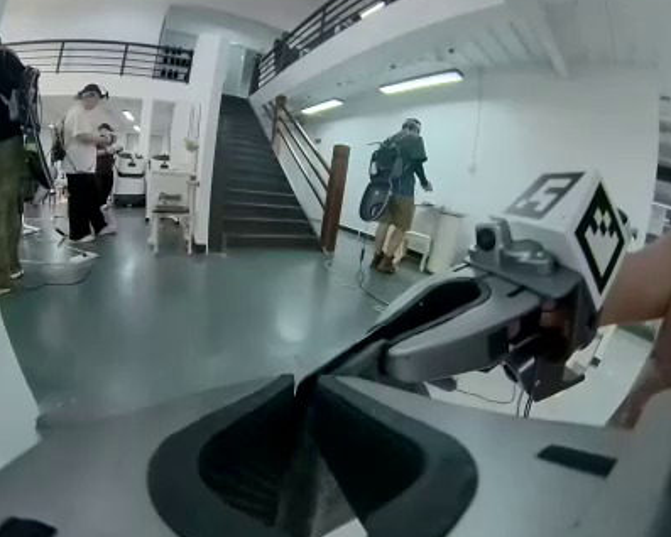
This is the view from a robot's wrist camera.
The distance between the lens and the spot at (x=360, y=100) is 3.9 m.
The vector from the staircase at pixel (x=262, y=189) to the spot at (x=354, y=112) has a length of 2.3 m.
The additional distance from the camera to the spot at (x=318, y=308), beyond the spot at (x=276, y=325), is 0.3 m.
